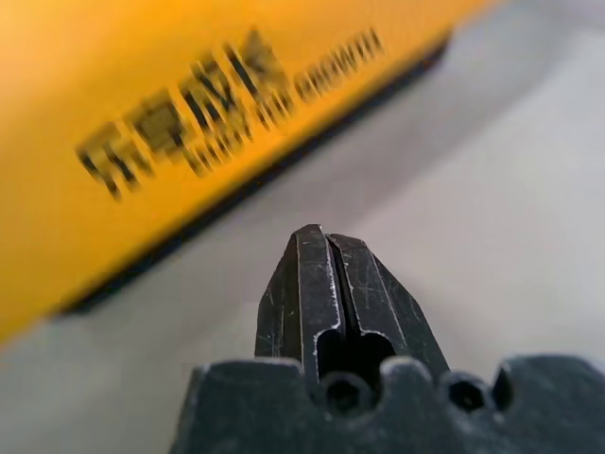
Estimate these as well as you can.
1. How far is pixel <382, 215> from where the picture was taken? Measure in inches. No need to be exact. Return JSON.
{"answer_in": 5}
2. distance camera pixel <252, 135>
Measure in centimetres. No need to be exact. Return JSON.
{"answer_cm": 10}
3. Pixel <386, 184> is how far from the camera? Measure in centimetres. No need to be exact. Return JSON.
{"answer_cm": 13}
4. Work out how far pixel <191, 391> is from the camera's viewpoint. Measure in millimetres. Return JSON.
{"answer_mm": 47}
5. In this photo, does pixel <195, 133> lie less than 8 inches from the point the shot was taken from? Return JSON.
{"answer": true}
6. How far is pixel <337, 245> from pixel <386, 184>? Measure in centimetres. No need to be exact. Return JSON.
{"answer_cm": 5}
